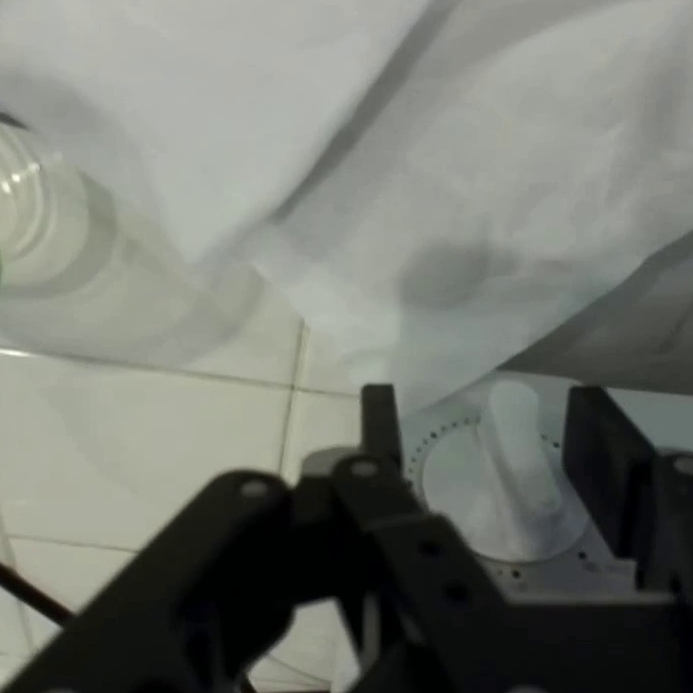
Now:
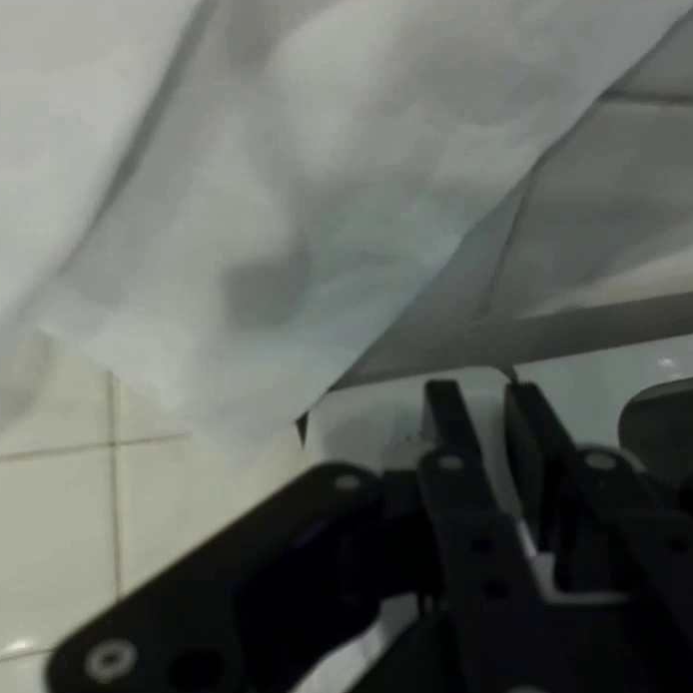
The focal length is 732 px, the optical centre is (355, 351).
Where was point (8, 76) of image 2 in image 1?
[269, 50]
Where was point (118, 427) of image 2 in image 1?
[299, 374]
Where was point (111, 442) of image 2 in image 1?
[291, 386]
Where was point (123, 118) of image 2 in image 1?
[346, 93]
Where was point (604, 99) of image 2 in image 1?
out of view
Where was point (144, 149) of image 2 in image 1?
[366, 129]
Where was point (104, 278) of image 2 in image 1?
[312, 234]
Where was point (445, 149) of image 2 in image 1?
[643, 171]
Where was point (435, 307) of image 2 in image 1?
[614, 331]
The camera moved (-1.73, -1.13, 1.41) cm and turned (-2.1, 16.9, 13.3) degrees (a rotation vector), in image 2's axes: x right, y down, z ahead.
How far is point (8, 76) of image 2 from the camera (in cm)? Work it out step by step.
In image 1: (269, 50)
Lens distortion: small
Corrected for the turn = (269, 50) rotated by (2.1, -16.9, -13.3) degrees = (-48, 44)
Shift in x = -48 - 8 = -56 px
Pixels from centre = -48 - 355 = -403 px
Depth = (focal length · move right - pixels from centre · move ahead) / shift = (732 · (-1.73) - (-403) · 1.41) / (-56) = (-1266.36 - (-568.23)) / (-56) = -698.13 / (-56) = 12.5 cm
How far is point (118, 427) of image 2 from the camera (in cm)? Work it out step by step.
In image 1: (299, 374)
Lens distortion: small
Corrected for the turn = (299, 374) rotated by (2.1, -16.9, -13.3) degrees = (76, 387)
Shift in x = 76 - 118 = -42 px
Pixels from centre = 76 - 355 = -279 px
Depth = (focal length · move right - pixels from centre · move ahead) / shift = (732 · (-1.73) - (-279) · 1.41) / (-42) = (-1266.36 - (-393.39)) / (-42) = -872.97 / (-42) = 20.8 cm
